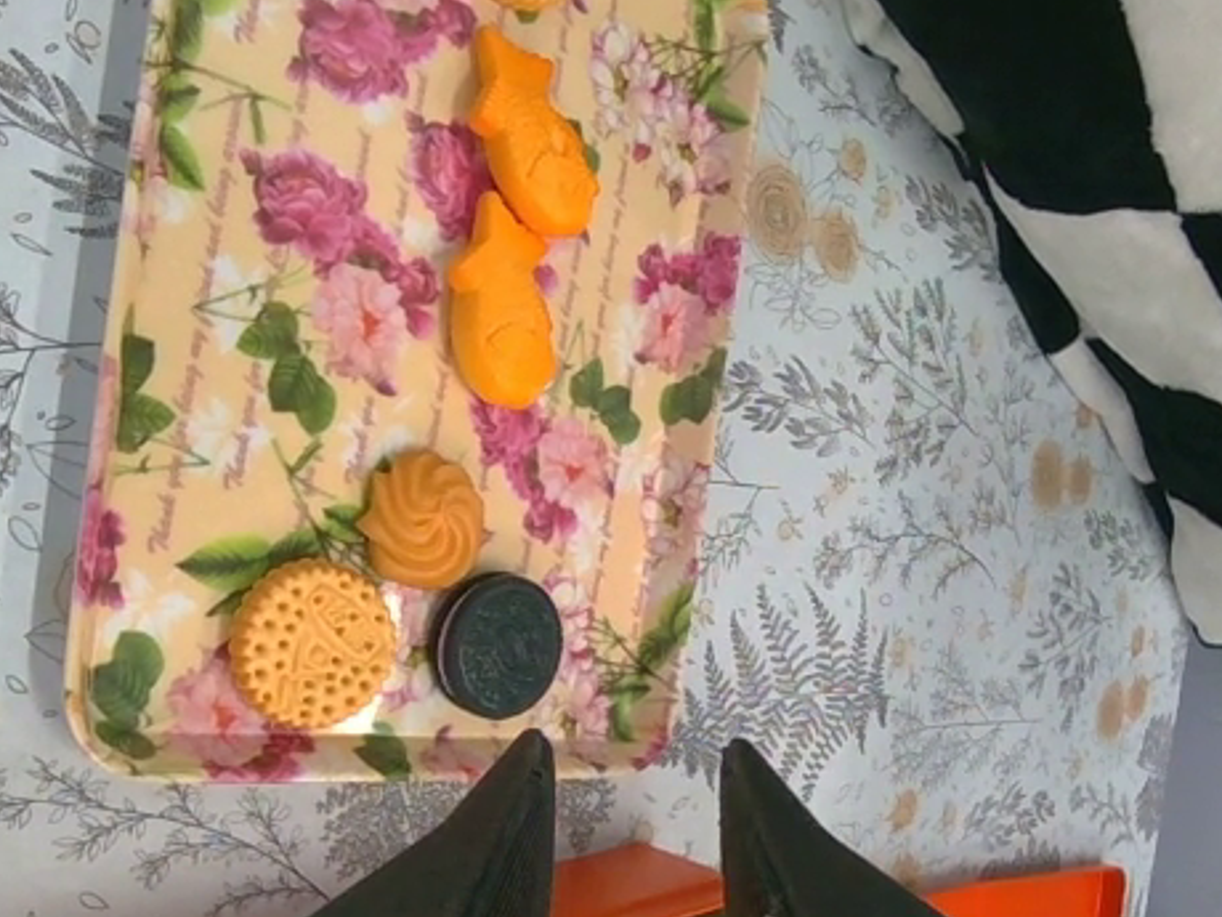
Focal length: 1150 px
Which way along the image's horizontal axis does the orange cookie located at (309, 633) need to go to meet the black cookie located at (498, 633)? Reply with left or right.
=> right
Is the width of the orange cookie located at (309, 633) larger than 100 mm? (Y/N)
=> N
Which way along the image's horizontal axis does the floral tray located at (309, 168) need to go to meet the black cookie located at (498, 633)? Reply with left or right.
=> right
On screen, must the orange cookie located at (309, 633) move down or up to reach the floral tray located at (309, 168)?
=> up
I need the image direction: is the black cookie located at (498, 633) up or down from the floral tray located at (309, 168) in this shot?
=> down
